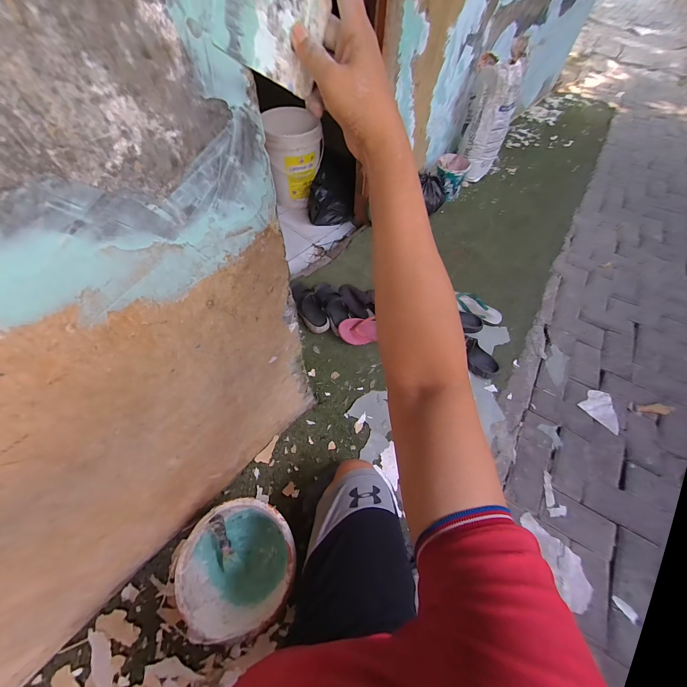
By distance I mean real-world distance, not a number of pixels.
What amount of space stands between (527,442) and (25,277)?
49.68 inches

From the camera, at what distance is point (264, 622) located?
605 mm

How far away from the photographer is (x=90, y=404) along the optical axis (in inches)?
13.43

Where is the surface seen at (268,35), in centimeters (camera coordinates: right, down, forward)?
(-6.6, -27.1, 25.5)

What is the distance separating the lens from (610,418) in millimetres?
1121

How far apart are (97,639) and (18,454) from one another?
2.421ft

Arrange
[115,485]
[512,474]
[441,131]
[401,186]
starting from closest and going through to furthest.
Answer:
[401,186] < [115,485] < [512,474] < [441,131]

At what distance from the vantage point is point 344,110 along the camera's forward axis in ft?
0.862

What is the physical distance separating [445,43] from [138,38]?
1.593 metres

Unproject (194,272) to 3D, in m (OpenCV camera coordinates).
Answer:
(-0.177, -0.084, 0.344)

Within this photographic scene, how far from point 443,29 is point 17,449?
5.917 ft

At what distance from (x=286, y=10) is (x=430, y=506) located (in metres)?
0.443

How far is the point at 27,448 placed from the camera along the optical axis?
31.6 centimetres

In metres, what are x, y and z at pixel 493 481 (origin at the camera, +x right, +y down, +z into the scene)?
(0.131, 0.120, 0.253)

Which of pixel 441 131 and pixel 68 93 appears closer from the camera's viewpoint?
pixel 68 93

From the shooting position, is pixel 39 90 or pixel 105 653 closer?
pixel 39 90

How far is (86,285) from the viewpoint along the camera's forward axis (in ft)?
0.871

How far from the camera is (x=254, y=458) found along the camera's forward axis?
2.878ft

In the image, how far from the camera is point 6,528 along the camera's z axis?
362 millimetres

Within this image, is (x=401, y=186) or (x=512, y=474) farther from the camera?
(x=512, y=474)

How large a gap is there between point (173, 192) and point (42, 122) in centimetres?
9.2

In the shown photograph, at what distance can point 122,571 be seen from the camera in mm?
668

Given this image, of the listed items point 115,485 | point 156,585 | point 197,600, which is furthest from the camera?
point 156,585
